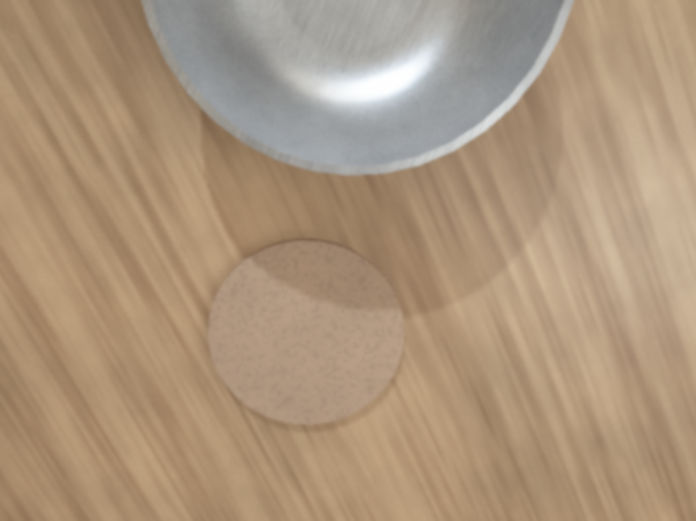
[INFO] the coaster at (306,331) distance from lens: 27.5 cm
[INFO] estimated depth of point (44,63): 24.8 cm
[INFO] point (231,381) depth: 27.9 cm
[INFO] point (486,489) observed depth: 30.2 cm
[INFO] sensor-to-point (312,341) distance: 27.6 cm
